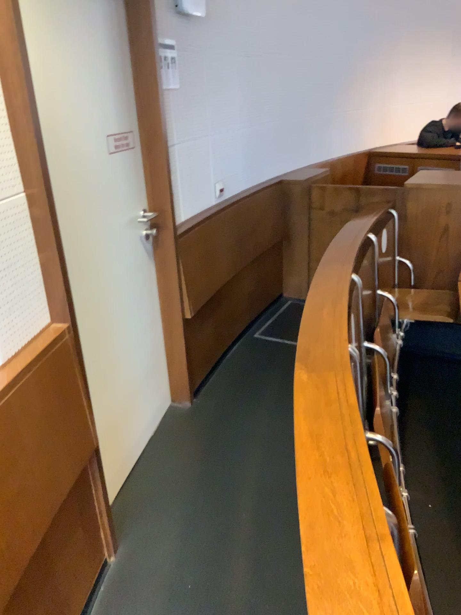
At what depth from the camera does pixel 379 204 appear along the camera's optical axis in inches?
127

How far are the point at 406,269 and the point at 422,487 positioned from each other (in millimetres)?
1387

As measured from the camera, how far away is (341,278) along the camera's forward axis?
6.36 feet

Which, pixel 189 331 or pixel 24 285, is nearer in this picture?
pixel 24 285

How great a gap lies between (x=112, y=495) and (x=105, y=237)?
3.29ft

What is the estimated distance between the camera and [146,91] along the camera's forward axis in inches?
79.0

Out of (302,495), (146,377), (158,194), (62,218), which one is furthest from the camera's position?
(146,377)

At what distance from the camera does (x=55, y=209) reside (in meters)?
1.54

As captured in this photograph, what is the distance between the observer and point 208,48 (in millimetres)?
2631

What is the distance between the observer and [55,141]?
1532 mm

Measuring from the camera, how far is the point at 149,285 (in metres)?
2.31

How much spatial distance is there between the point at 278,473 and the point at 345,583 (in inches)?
54.6

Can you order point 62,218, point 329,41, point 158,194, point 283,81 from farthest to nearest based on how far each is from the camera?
point 329,41 > point 283,81 > point 158,194 > point 62,218

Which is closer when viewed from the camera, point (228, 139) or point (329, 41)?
point (228, 139)

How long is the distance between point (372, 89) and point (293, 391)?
437cm

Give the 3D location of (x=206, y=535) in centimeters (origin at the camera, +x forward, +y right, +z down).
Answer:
(184, -8, 84)

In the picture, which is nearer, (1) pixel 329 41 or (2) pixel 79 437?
(2) pixel 79 437

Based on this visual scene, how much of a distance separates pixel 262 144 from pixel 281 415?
1821mm

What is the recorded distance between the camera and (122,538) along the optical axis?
1838mm

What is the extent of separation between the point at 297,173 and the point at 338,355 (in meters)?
2.76

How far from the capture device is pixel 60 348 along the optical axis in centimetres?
139

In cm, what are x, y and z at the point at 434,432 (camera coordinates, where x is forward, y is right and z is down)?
(267, 106, 68)

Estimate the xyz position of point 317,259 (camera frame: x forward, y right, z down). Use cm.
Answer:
(371, 63, -30)
